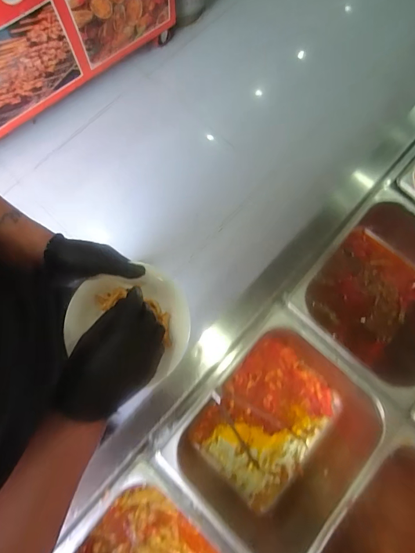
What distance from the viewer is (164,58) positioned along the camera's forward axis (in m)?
1.68

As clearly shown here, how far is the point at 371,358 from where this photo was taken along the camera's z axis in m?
0.80

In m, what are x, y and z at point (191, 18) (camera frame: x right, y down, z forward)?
(-0.079, -1.283, 1.527)

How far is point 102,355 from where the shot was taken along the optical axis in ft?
1.29

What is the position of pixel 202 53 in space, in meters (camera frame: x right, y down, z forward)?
(-0.027, -1.222, 1.722)

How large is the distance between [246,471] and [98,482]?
315 millimetres

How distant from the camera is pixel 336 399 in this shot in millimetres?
804

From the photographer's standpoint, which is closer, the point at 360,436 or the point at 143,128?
the point at 360,436

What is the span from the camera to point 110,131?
1.70m

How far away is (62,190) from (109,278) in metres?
1.34

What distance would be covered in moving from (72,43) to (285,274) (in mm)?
1275

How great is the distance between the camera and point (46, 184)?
5.298ft

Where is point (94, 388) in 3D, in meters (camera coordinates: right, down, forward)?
(-0.118, 0.111, 0.382)

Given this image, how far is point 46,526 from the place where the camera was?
0.34 metres

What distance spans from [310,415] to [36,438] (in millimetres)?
582

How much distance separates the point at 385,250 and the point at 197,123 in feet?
4.59

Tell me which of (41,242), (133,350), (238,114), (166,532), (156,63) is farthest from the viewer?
(238,114)

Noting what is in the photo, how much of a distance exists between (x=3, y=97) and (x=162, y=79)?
84.5 cm

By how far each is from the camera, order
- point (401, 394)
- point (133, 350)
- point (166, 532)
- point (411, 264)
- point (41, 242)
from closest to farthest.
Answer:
point (133, 350), point (41, 242), point (401, 394), point (166, 532), point (411, 264)

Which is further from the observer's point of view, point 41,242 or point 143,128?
point 143,128

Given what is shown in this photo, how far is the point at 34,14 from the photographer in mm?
1015

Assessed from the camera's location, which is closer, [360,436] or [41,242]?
[41,242]

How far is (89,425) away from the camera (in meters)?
0.38
